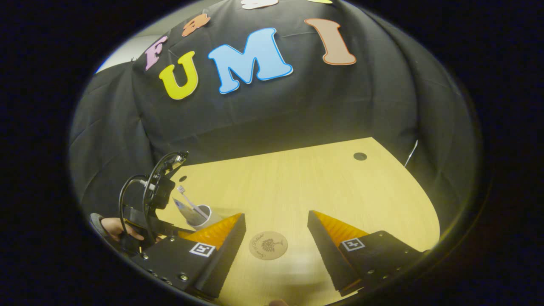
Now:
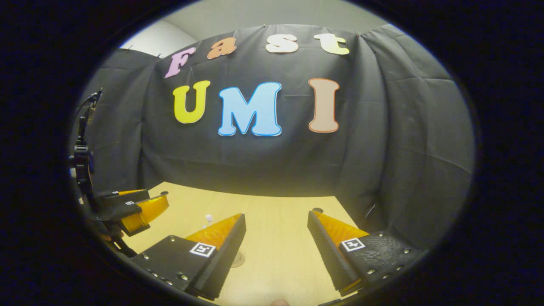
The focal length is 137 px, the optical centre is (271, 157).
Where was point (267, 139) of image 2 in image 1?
[279, 81]
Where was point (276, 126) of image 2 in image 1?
[285, 64]
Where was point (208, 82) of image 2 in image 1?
[192, 52]
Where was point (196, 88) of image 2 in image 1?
[181, 62]
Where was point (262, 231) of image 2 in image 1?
[304, 192]
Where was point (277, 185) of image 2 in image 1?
[306, 134]
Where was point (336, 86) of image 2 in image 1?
[336, 24]
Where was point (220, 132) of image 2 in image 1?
[222, 91]
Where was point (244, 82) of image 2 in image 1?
[231, 38]
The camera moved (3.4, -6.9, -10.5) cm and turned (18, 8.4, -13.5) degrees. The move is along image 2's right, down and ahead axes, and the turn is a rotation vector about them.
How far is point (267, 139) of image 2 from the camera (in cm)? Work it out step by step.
Match in image 1: (279, 81)
Lens distortion: too large to triangulate
Depth ~ 67.5 cm
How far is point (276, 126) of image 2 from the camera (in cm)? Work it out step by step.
Match in image 1: (285, 64)
Lens distortion: too large to triangulate
Depth ~ 65.0 cm
